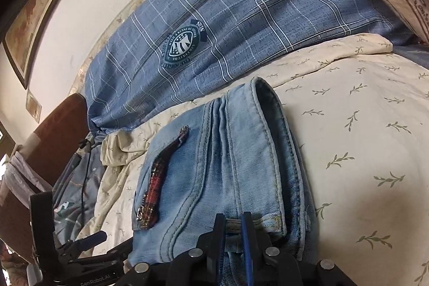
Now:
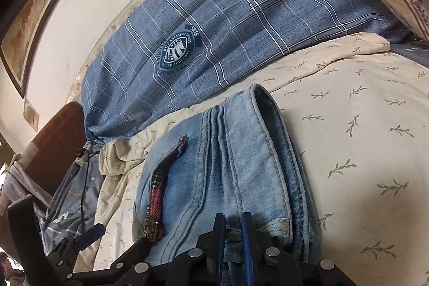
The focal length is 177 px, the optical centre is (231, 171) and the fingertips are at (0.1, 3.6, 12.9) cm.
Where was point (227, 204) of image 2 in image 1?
[225, 194]
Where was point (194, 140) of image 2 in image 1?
[195, 130]
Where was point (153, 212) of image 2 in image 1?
[149, 198]
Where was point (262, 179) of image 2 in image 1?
[259, 169]
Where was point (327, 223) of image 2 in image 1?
[325, 213]
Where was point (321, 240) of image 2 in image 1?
[318, 229]
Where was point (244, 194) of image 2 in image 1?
[241, 184]
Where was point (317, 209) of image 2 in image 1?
[314, 198]
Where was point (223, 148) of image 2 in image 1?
[224, 138]
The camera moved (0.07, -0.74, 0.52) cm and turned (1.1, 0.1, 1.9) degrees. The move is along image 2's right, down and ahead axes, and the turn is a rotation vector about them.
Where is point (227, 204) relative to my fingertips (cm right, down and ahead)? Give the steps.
Match in image 1: (225, 194)
Lens distortion: small
With the camera's turn undone = (225, 194) rotated by (-1.1, -0.1, -1.9) degrees = (225, 198)
Shift in y = 198 - 204 = -6 px, too small to triangulate
Estimated depth ≈ 13.5 cm
Right of the camera = (x - centre x) × depth / focal length = (227 - 231) × 13.5 / 177 = -0.3 cm
Down from the camera = (y - centre y) × depth / focal length = (204 - 171) × 13.5 / 177 = 2.5 cm
From the fingertips = (right, down, depth) - fingertips = (-0.3, 2.5, 13.5) - (0.1, 3.6, 12.9) = (-0.4, -1.1, 0.6) cm
Between the fingers? maybe
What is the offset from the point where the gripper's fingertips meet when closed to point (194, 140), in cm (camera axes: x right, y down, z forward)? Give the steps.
Match in image 1: (195, 130)
Lens distortion: small
With the camera's turn undone = (195, 130) rotated by (-1.1, -0.1, -1.9) degrees = (194, 135)
Shift in y = 135 - 140 = -5 px, too small to triangulate
Estimated depth ≈ 17.8 cm
Right of the camera ≈ -3.9 cm
Down from the camera ≈ -3.2 cm
From the fingertips = (right, down, depth) - fingertips = (-3.9, -3.2, 17.8) - (0.1, 3.6, 12.9) = (-4.0, -6.8, 4.9) cm
Between the fingers? no
